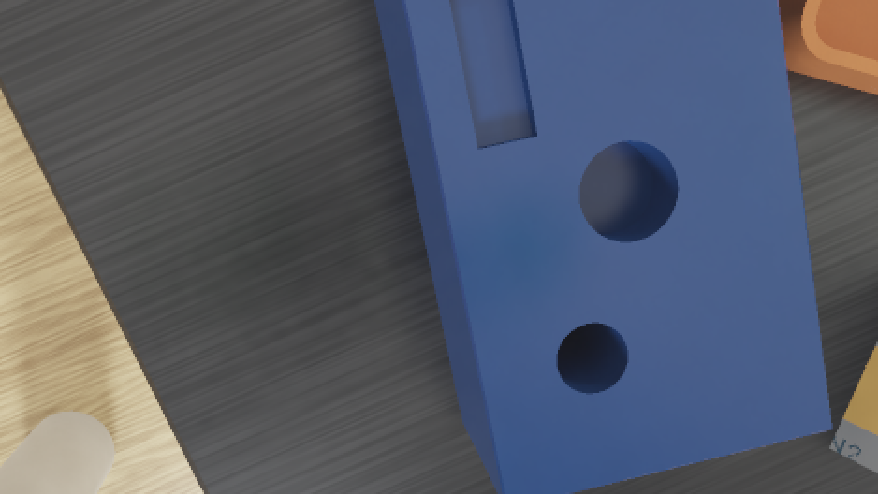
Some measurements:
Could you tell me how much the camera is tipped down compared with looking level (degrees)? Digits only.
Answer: 77
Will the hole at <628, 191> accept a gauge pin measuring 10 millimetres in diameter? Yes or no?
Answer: yes
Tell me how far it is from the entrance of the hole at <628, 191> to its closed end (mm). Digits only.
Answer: 12
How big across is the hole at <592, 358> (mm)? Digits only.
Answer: 15
